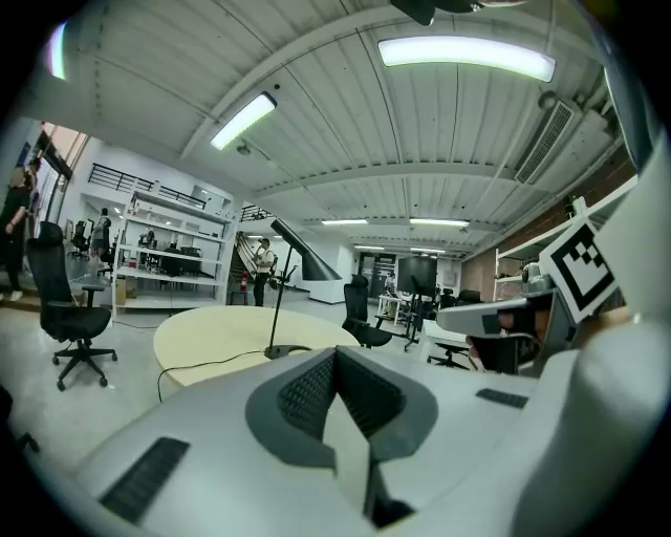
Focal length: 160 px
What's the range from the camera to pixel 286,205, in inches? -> 170.5 in
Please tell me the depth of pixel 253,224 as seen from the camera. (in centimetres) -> 583.7 cm
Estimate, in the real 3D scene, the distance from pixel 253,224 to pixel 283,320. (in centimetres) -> 603.8 cm
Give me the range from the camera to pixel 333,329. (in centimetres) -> 100.9 cm
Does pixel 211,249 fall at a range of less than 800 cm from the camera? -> yes
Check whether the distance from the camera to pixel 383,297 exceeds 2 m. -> yes
